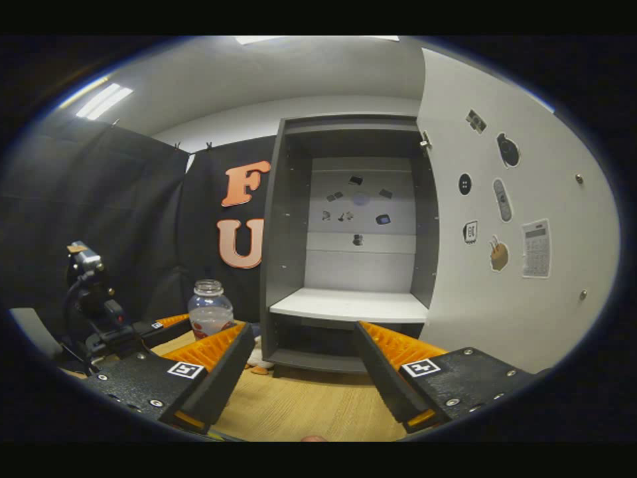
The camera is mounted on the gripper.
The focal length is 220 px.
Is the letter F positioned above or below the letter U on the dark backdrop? Above
How much distance separates the camera from the cabinet at (350, 232)? In cm, please. Roughly is fine. Just the number. 73
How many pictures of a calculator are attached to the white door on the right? There is one picture of a calculator on the door.
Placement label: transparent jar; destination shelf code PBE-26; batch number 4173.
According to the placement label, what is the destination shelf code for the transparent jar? Shelf code PBE-26
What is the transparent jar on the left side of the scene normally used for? It is normally used for storing food or other small items.
